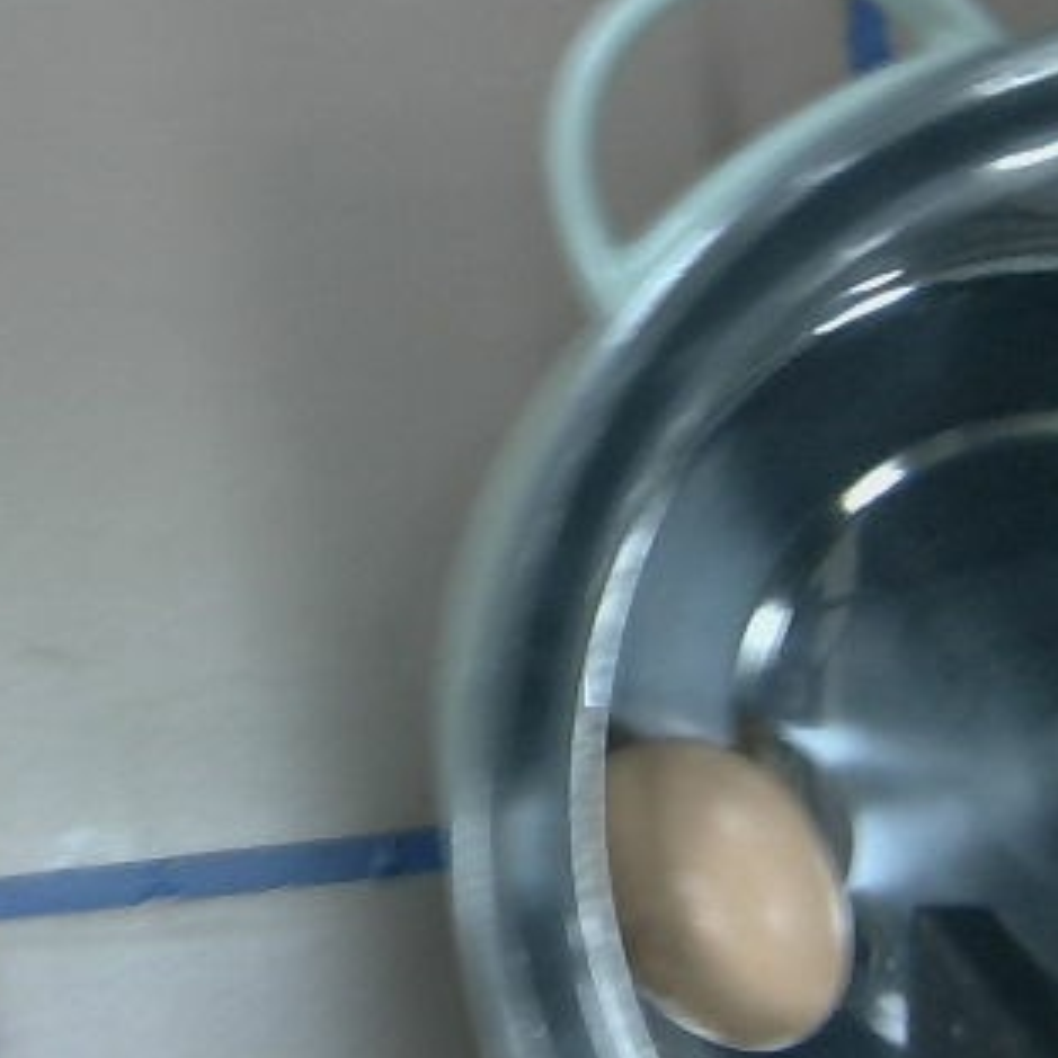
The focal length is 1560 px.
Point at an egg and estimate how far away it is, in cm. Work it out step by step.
Position in the image: (728, 887)
Edge pixels: (728, 752), (728, 1046)
Span in the image = 1046 - 752 = 294 px
True span: about 5.6 cm
Distance = focal length * true span / span in the image = 1560 * 5.6 / 294 = 29.7 cm
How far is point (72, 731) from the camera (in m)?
0.40
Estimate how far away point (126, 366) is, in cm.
40.4
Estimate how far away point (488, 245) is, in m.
0.40
